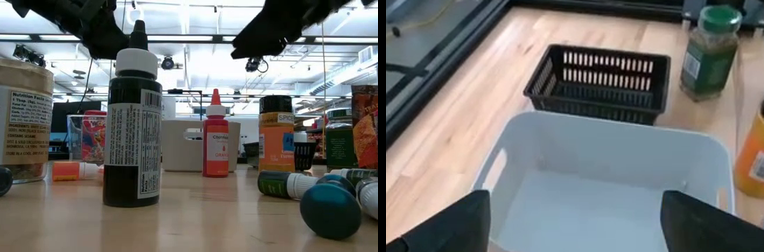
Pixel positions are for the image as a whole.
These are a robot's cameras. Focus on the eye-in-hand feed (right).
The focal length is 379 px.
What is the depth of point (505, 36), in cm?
62.6
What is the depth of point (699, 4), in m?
0.62
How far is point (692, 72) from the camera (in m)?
0.46
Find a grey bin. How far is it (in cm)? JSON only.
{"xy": [600, 224], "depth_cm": 35.9}
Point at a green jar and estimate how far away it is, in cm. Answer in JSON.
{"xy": [710, 48], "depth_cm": 43.0}
